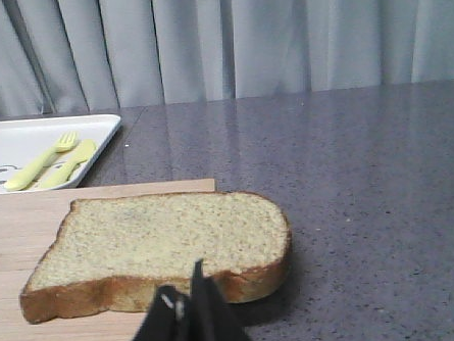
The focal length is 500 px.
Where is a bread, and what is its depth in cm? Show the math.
Location: (118, 247)
Endpoints: (38, 263), (290, 238)
Apparent size = √((290 - 38)² + (263 - 238)²) = 253 px
Real size ≈ 14.0 cm
Distance from the camera = focal length × real size / apparent size = 500 × 14.0 / 253 = 27.7 cm
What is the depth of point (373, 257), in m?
0.312
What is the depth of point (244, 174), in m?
0.466
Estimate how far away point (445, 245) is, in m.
0.316
